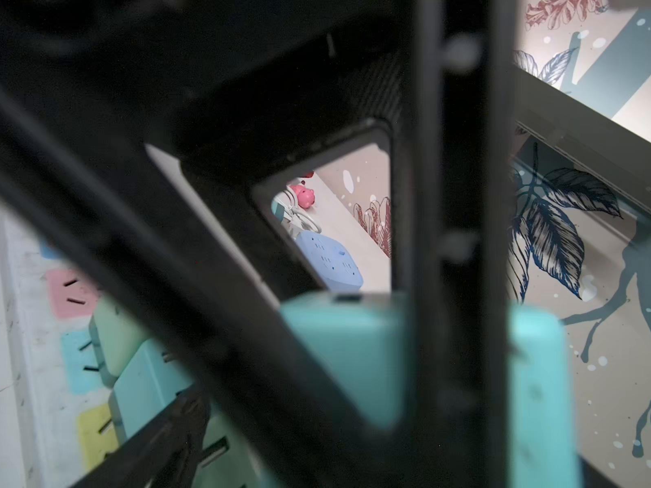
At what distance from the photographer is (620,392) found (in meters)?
0.434

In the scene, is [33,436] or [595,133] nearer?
[33,436]

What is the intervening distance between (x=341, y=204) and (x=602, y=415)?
639 millimetres

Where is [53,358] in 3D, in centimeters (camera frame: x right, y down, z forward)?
(-13.2, 5.2, 14.4)

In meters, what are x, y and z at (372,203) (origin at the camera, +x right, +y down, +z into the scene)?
(0.125, -0.100, 0.710)

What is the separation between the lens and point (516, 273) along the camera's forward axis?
528mm

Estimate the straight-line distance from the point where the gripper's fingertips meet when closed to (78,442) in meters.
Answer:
0.122

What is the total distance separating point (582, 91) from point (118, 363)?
73.8 centimetres

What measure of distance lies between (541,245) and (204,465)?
61.6 cm

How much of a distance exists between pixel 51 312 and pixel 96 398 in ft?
0.171

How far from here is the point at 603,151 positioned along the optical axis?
33.5 cm

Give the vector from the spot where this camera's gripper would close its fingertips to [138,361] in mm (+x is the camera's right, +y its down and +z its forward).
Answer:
(-86, -1, 30)

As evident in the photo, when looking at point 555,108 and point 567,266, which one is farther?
point 567,266

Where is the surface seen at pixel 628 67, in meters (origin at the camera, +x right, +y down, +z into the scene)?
(0.529, -0.289, 0.437)

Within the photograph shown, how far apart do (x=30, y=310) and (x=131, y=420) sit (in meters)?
0.083

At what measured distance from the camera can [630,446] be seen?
424mm

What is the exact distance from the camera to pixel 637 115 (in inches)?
16.87

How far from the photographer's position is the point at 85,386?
143mm

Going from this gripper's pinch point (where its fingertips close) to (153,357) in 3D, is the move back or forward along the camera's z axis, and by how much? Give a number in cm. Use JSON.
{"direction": "forward", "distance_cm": 3.0}

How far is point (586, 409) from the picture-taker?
1.505ft

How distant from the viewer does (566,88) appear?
1.593ft

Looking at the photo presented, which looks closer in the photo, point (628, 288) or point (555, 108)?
point (555, 108)

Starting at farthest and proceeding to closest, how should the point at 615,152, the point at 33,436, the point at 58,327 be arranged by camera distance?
the point at 615,152, the point at 58,327, the point at 33,436

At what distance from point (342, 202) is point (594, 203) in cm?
53.3

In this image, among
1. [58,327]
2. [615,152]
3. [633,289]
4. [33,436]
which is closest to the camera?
[33,436]

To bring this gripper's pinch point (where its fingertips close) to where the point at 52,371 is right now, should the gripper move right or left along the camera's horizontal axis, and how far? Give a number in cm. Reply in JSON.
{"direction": "left", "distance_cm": 13.5}

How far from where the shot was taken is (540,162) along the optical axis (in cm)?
50.8
